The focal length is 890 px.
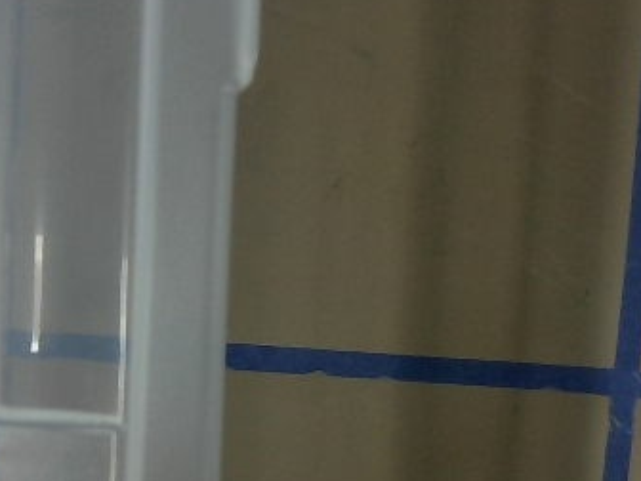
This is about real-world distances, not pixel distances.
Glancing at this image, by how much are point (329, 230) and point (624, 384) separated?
0.125 m

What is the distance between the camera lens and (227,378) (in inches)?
12.91

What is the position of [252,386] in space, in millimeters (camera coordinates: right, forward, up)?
(-25, 328, -54)

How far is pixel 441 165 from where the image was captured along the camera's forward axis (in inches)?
12.78

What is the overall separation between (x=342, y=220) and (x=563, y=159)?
0.276ft

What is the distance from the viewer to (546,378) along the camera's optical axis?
1.086 feet

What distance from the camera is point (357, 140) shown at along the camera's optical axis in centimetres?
32.3

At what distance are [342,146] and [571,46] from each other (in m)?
0.090

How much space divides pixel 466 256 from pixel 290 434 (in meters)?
0.093

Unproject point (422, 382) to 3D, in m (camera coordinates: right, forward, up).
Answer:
(0.038, 0.330, -0.053)

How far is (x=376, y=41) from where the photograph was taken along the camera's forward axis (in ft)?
1.052

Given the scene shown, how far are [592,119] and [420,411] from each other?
125 mm

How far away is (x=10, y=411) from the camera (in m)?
0.261

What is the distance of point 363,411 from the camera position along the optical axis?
0.330 meters

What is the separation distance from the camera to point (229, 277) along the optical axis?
32.5 centimetres

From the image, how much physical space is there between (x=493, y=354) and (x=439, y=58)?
0.110m

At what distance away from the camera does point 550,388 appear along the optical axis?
33.1 cm

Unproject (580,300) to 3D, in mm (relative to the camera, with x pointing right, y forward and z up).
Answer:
(96, 329, -22)
